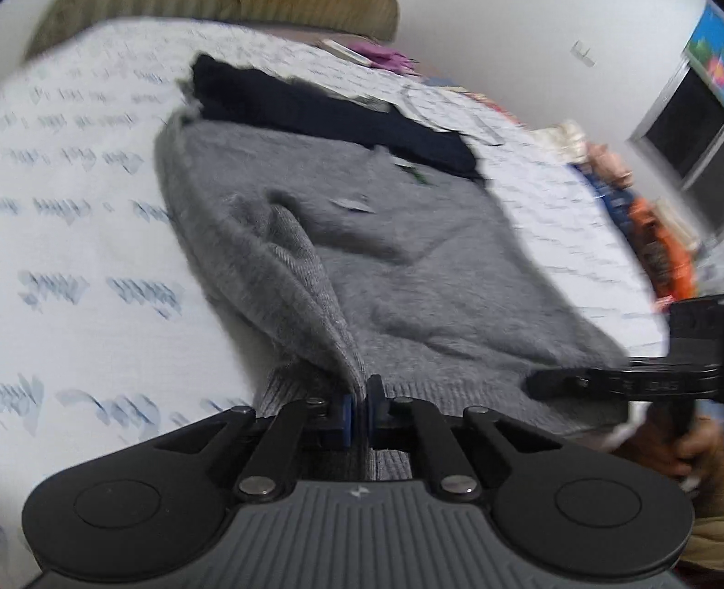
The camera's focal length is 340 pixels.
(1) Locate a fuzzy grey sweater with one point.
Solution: <408, 253>
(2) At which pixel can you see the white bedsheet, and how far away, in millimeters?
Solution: <87, 225>, 162 millimetres
